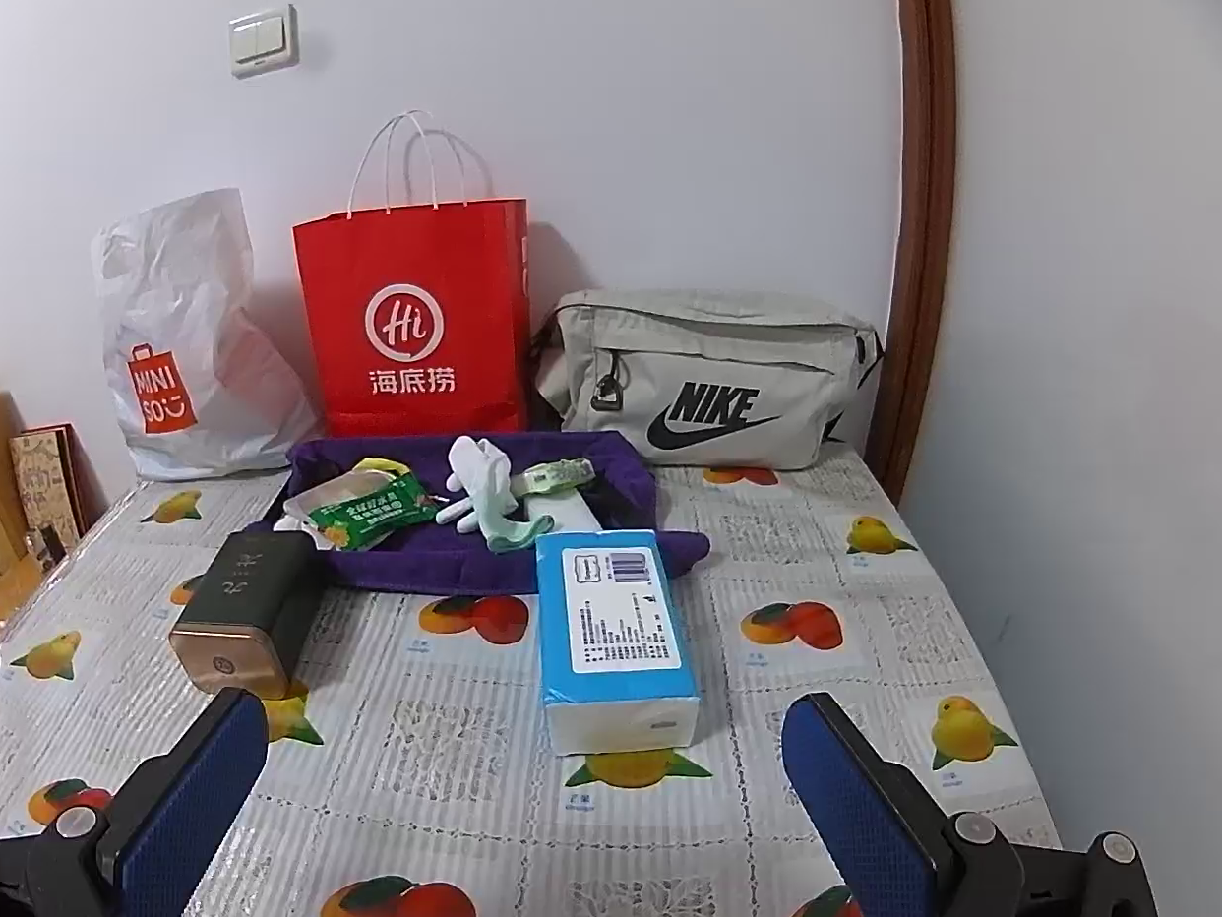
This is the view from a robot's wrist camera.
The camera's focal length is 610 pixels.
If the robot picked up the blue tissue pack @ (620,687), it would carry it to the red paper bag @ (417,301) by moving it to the left in the frame.
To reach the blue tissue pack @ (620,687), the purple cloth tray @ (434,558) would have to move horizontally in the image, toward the right.
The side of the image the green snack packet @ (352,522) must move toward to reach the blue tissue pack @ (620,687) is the right.
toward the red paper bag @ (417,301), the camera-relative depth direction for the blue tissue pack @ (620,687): farther
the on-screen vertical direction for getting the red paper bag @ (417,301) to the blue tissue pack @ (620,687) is down
